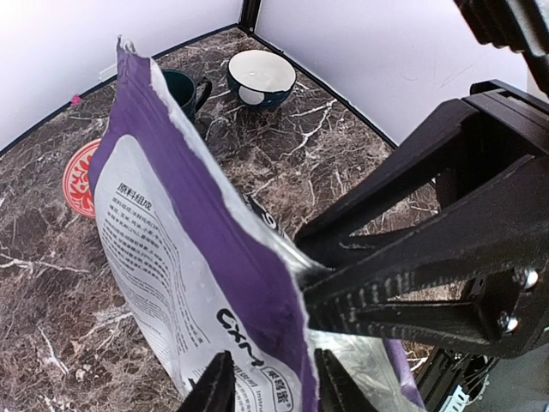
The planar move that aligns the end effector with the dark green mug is 5 in to the left and 3 in up.
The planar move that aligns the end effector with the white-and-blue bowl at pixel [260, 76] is 1 in to the left and 4 in up.
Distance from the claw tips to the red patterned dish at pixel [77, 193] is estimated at 14 in.
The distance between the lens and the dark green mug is 15 in.
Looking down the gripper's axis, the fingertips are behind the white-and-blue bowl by 17 in.
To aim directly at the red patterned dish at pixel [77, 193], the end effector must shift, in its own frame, down.
